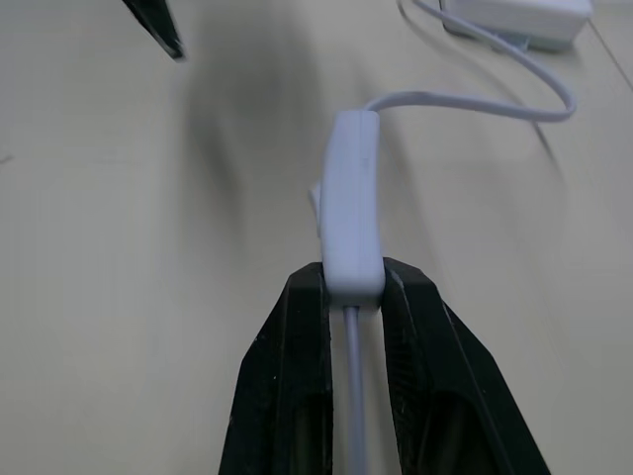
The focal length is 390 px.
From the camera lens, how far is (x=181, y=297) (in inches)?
5.66

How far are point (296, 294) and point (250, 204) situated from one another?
0.098 meters

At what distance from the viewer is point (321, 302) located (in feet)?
0.245

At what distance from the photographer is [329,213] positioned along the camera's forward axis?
0.093 meters

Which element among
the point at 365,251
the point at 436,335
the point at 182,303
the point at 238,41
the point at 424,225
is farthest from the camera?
the point at 238,41

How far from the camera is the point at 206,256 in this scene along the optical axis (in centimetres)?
15.4

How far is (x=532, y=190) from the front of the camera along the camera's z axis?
198 mm

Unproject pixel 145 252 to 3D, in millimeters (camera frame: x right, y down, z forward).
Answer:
(-64, 6, 151)

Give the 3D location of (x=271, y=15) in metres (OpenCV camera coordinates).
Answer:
(-0.024, -0.135, 0.235)

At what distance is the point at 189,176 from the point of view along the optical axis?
171 millimetres

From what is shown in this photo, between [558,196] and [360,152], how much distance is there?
15.1 cm

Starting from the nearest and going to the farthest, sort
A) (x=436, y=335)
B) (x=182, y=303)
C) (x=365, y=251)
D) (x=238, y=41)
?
(x=436, y=335)
(x=365, y=251)
(x=182, y=303)
(x=238, y=41)

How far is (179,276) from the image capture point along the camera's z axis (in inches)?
5.82

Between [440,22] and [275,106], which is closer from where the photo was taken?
[275,106]

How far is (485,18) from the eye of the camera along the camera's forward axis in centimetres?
23.9

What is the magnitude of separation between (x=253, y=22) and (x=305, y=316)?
0.214m

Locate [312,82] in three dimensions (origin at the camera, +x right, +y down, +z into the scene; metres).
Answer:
(0.000, -0.084, 0.212)

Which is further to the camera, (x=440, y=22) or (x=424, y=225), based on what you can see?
(x=440, y=22)

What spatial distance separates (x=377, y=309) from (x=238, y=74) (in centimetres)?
16.4

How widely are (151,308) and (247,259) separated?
39mm

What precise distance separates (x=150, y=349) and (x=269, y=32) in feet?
0.615

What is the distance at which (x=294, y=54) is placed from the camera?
0.726 feet

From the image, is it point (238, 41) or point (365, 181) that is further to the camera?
point (238, 41)
